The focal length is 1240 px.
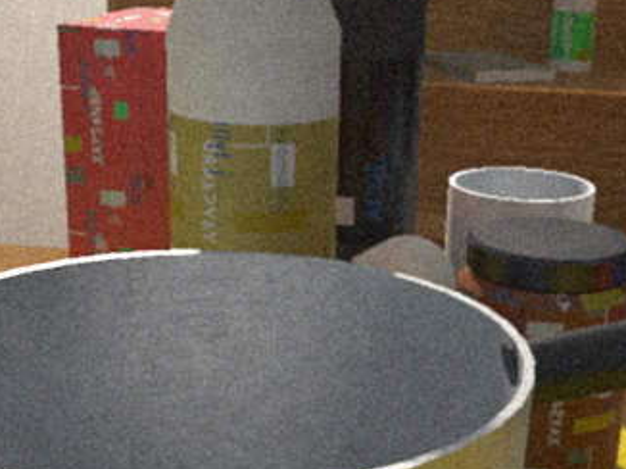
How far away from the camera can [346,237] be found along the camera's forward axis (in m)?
0.758

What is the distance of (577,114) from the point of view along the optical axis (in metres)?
2.034

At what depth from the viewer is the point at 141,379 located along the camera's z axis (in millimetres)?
474

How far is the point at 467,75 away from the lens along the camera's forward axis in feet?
5.809

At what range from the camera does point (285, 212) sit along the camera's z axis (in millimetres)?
541

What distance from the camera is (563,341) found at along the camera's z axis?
1.247ft

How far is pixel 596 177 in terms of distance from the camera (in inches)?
80.94

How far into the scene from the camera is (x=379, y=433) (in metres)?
0.463

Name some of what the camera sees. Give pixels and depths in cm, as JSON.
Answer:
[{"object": "bottle", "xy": [375, 33], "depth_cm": 72.5}]
